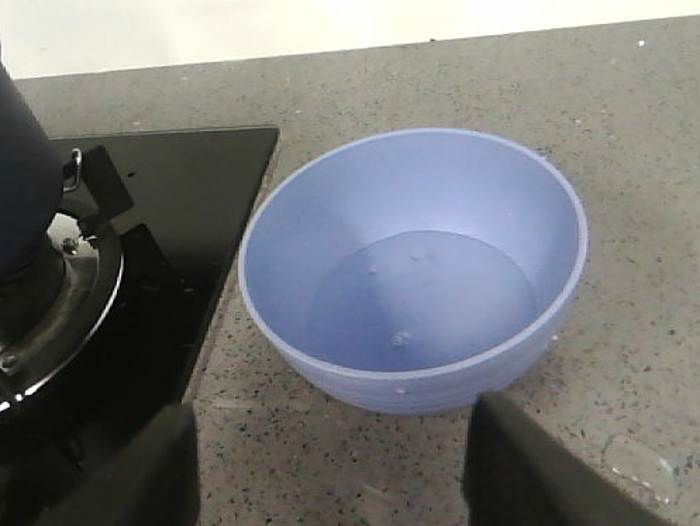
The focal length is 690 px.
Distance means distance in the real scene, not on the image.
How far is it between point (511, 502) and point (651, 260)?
0.29 meters

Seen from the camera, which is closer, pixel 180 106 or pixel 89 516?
pixel 89 516

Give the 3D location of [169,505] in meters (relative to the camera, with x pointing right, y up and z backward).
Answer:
(-0.025, -0.034, -0.096)

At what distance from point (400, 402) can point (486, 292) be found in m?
0.10

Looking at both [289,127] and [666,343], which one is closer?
[666,343]

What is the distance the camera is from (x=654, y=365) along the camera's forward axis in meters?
0.31

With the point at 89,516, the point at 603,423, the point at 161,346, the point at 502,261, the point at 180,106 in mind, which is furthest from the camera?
the point at 180,106

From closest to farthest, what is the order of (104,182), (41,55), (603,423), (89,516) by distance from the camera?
(89,516)
(603,423)
(104,182)
(41,55)

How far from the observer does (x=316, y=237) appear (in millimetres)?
353

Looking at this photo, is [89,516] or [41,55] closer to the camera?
[89,516]

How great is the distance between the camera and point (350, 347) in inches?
13.12

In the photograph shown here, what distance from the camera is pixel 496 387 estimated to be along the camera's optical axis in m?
0.27

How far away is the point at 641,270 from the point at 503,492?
0.929 ft

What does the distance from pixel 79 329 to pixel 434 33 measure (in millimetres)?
338

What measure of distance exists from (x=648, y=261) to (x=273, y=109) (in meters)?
0.29

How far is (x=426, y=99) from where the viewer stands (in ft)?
1.60

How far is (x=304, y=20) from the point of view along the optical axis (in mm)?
541

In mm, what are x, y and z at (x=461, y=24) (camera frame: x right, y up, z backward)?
(84, 180, -524)

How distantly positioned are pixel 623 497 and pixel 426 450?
0.750 feet

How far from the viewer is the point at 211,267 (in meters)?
0.41

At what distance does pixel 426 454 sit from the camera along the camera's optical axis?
303mm

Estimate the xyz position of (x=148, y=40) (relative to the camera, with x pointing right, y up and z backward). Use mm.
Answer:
(-169, 187, -578)

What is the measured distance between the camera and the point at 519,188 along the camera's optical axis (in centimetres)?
32.6
